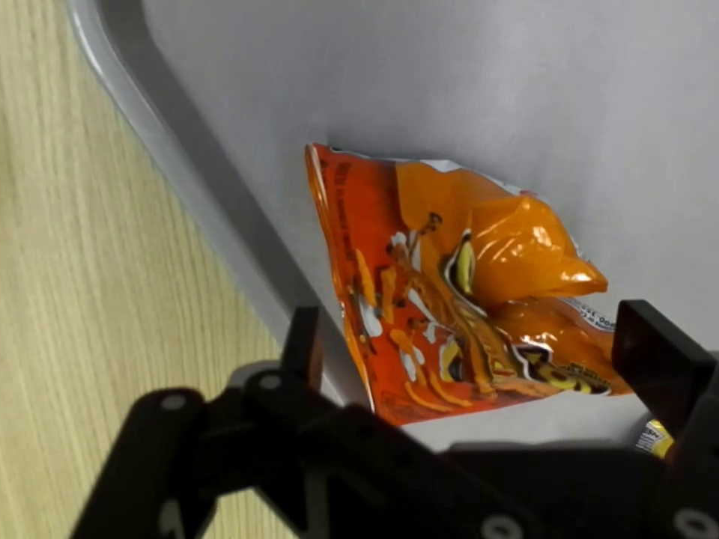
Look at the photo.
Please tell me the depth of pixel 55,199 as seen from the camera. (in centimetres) 22.0
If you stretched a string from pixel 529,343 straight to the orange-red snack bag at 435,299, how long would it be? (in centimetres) 3.3
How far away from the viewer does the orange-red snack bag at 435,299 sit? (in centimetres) 17.4
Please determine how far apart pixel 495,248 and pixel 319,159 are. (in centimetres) 7.3
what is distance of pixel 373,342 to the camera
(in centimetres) 20.3
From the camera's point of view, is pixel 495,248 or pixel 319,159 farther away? pixel 319,159
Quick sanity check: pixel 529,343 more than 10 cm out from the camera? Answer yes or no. Yes
